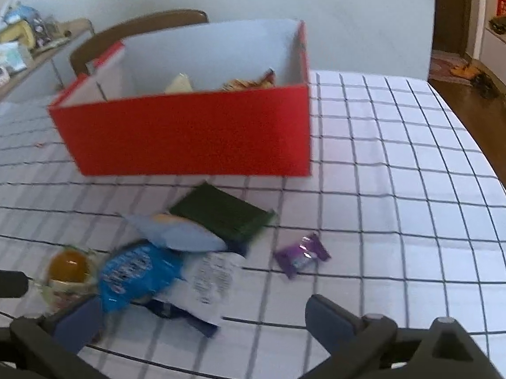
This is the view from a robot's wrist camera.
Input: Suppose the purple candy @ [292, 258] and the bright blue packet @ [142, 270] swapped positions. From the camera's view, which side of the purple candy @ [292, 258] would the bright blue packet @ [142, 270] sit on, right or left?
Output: right
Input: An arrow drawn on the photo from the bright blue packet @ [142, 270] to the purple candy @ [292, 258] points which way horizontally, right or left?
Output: right
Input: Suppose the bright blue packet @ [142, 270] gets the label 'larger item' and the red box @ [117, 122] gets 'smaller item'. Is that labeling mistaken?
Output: yes
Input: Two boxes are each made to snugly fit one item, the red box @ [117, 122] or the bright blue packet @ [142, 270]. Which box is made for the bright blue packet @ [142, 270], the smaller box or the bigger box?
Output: the smaller box
